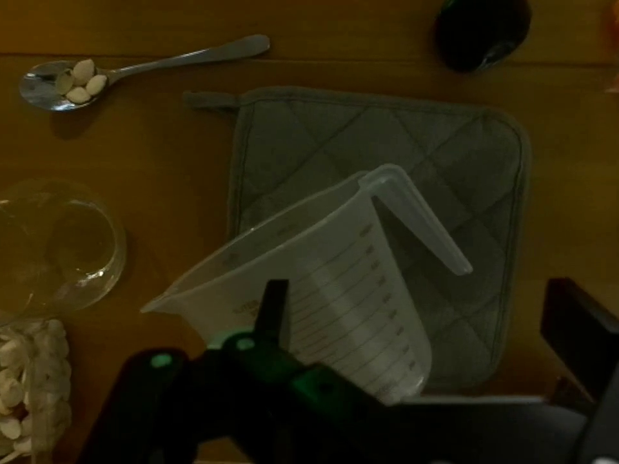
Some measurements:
distance from the spoon at pixel <173, 61> to the gray pot holder at pixel <341, 138> is roughly 12.8 cm
Ranking the spoon at pixel <173, 61> and the translucent jug at pixel <341, 284> by depth, the farther comes out as the spoon.
The gray pot holder at pixel <341, 138> and pixel <124, 371> differ in depth, and the closer of them is pixel <124, 371>.
Of pixel <241, 314> and pixel <516, 324>, nearest the camera position is pixel <241, 314>.
Comparing pixel <109, 133> with pixel <596, 307>, the nearer to the camera is pixel <596, 307>.
The distance of pixel <601, 71> from the translucent jug at pixel <341, 284> is about 25.1 cm.
